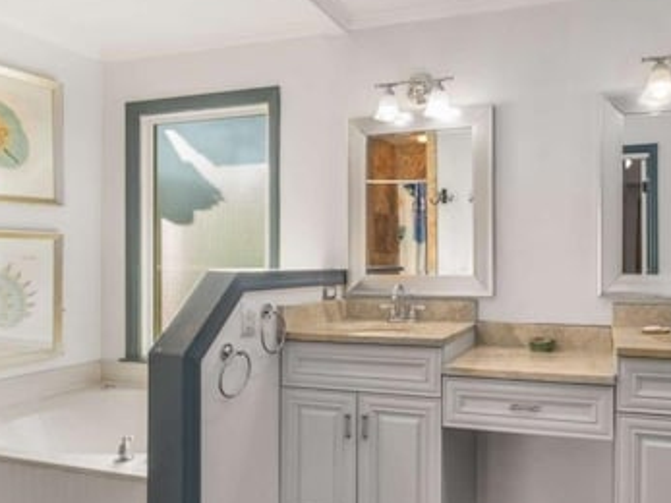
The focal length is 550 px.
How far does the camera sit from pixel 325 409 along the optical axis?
7.53 ft

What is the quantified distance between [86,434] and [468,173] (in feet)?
7.86

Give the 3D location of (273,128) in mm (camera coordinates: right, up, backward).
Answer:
(-305, 662, -3117)

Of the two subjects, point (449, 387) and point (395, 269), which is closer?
point (449, 387)

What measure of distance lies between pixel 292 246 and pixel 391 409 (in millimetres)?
1194

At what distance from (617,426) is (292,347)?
1.31 m

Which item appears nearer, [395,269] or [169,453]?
[169,453]

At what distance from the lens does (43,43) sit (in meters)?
3.35

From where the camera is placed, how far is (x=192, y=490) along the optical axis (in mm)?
1883

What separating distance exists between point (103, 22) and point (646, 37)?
2.72 meters

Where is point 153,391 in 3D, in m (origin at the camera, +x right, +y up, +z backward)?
(-0.56, -0.46, -1.92)

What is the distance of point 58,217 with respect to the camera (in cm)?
340

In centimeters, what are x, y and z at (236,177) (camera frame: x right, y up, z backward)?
(-53, 42, -334)

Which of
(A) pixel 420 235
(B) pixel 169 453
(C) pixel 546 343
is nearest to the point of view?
(B) pixel 169 453

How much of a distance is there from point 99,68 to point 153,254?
45.4 inches

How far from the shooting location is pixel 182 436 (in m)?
1.86

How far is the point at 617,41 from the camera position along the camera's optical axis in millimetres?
2307

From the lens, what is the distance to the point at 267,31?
10.2ft

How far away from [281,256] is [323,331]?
845 mm

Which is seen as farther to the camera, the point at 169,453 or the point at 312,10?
the point at 312,10

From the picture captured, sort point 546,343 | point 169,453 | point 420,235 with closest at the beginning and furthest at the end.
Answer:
1. point 169,453
2. point 546,343
3. point 420,235

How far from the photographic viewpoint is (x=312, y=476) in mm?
2314

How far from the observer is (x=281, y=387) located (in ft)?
7.82
